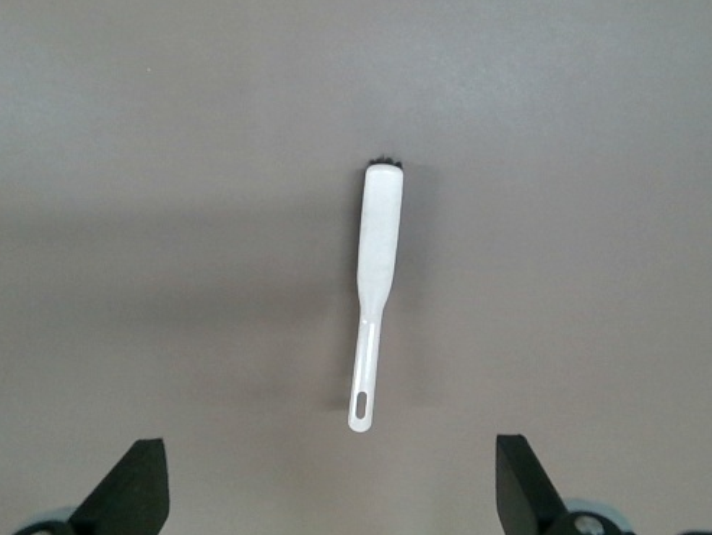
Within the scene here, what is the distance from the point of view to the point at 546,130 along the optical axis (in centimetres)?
58.3

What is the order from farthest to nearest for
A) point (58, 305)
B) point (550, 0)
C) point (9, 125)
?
point (58, 305) > point (9, 125) > point (550, 0)

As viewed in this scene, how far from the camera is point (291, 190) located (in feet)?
2.017

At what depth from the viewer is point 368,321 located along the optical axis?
611 millimetres

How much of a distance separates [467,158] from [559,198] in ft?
0.365

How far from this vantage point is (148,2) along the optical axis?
1.872ft

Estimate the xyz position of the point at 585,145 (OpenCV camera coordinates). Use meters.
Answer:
(0.246, -0.131, 0.585)

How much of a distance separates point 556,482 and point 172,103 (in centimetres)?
63.2

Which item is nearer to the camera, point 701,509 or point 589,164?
point 589,164

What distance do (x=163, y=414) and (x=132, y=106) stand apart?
364mm

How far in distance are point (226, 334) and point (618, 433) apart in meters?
0.483

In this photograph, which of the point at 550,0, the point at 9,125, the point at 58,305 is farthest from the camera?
the point at 58,305

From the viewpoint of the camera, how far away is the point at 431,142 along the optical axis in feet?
1.944

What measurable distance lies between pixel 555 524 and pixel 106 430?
0.699 m

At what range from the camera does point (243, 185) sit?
61.5 cm

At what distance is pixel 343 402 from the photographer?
0.677m

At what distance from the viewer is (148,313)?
2.164 ft

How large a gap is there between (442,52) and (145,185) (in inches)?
13.93

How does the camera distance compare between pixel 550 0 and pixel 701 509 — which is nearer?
pixel 550 0

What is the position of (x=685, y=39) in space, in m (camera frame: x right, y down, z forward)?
(0.339, -0.234, 0.553)

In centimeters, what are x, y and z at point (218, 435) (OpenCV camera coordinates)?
(-16.8, 20.6, 69.6)

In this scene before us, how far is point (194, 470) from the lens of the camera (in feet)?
2.330

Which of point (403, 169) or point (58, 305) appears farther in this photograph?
point (58, 305)
